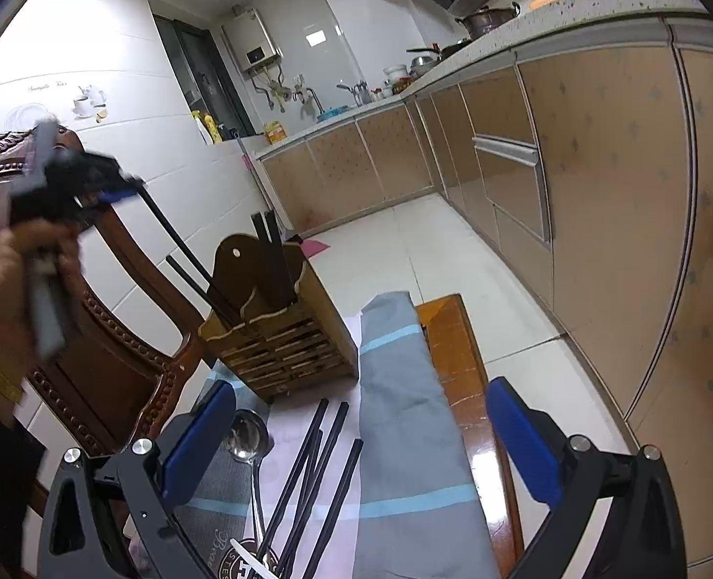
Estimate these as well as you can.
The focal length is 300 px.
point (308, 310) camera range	0.9 ft.
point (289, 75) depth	6.8 ft.
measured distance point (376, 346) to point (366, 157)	6.4 ft.
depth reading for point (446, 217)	5.5 ft.
